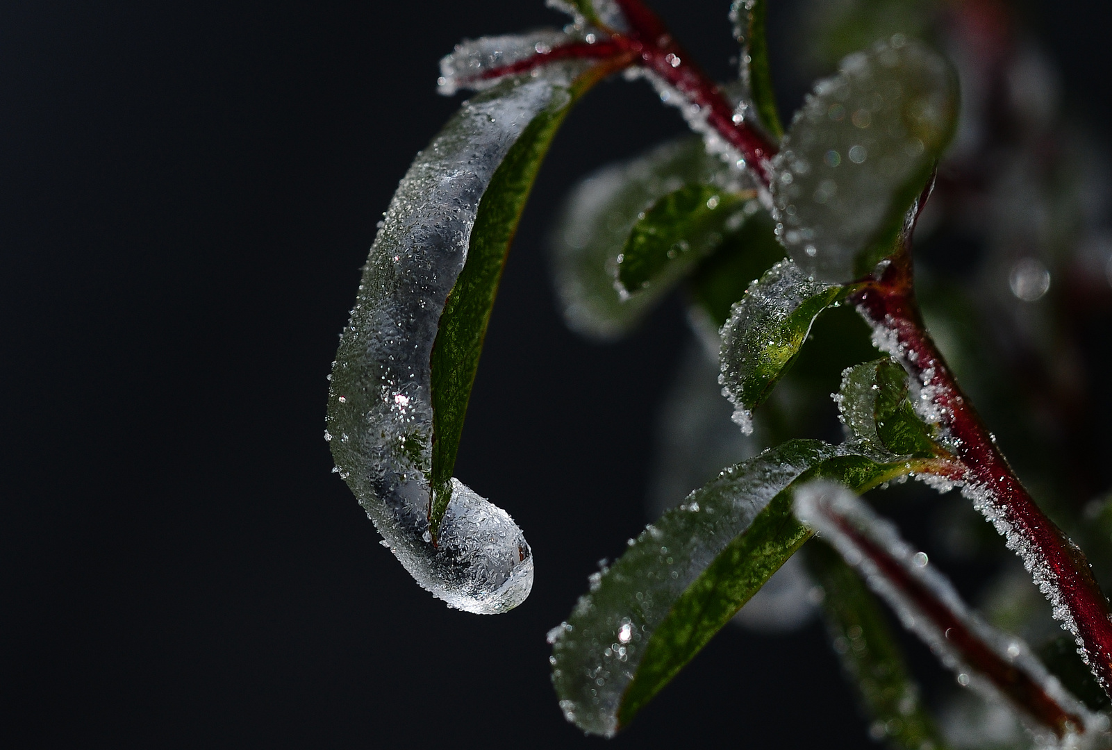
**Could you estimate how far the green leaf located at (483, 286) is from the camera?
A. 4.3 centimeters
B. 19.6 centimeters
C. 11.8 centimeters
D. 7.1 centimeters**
D

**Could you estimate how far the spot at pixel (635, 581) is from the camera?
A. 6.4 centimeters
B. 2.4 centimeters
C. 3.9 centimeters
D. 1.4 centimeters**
A

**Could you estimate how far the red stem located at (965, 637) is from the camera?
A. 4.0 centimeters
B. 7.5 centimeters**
B

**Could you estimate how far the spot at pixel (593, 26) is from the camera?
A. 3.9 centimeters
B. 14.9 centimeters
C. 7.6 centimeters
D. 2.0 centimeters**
C

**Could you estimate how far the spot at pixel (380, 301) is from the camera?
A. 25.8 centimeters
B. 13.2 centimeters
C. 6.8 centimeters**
C

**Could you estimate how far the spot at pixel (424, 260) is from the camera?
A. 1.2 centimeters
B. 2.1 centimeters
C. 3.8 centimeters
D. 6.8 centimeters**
D

